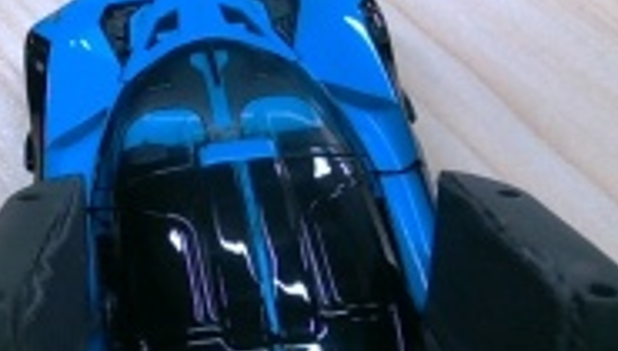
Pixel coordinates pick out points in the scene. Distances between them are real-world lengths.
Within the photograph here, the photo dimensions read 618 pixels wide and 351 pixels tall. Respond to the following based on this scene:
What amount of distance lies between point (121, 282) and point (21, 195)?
1.6 centimetres

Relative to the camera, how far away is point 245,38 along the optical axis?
122 mm

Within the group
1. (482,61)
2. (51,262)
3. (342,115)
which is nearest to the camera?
(51,262)

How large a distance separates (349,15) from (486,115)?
0.152 ft

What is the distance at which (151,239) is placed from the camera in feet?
0.285

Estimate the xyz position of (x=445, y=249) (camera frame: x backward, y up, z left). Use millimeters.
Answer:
(-91, -9, -16)

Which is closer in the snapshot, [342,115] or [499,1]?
[342,115]

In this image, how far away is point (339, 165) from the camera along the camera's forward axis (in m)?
0.095

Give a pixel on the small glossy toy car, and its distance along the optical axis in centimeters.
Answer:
(228, 275), 8.4 centimeters

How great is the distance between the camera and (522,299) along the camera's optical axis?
0.076 m

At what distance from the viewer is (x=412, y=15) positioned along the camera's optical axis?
0.561ft

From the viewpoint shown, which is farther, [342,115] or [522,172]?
[522,172]

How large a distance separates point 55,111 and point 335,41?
0.047 metres

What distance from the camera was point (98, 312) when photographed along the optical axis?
0.287ft

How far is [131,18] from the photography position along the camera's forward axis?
0.445 feet

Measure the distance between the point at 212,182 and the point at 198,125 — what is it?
0.016 m

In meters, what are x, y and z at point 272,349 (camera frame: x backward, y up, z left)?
(-0.081, -0.019, 0.004)

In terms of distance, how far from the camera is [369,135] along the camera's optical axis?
10.7cm
